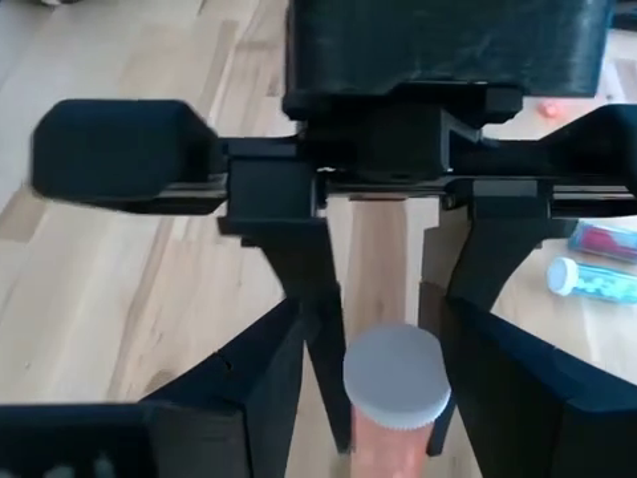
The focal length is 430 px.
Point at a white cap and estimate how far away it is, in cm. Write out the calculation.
Position in the image: (396, 373)
Edge pixels: (396, 324), (396, 428)
Apparent size = 428 − 324 = 104 px
Physical size ≈ 2.5 cm
Depth = focal length × physical size / apparent size = 430 × 2.5 / 104 = 10.3 cm
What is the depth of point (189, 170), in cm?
10.0
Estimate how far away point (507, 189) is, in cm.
12.5
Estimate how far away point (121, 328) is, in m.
0.28
